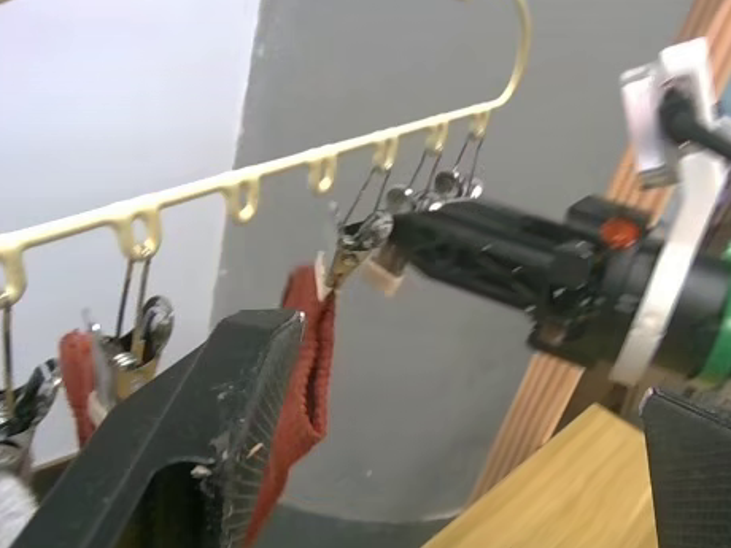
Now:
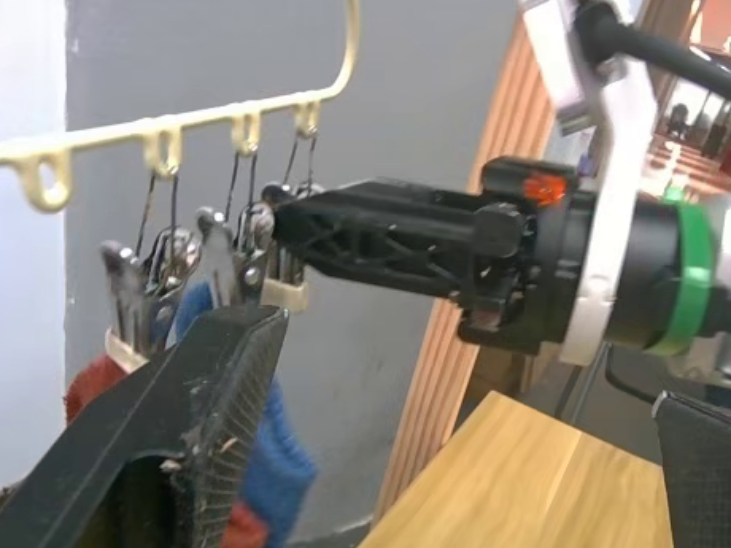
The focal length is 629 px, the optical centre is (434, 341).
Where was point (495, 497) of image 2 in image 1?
[584, 499]
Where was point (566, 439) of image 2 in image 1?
hidden
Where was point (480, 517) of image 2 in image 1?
[568, 514]
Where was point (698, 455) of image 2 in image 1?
on the gripper
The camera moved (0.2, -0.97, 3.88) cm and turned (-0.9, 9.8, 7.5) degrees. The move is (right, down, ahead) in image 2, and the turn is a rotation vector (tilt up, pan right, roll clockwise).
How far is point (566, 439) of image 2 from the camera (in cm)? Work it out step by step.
Match in image 1: hidden, so can't triangulate
Estimated depth ≈ 53.0 cm
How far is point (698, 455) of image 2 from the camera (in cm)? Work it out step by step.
Match in image 1: it moves with the camera, so can't triangulate
Estimated depth ≈ 8.9 cm
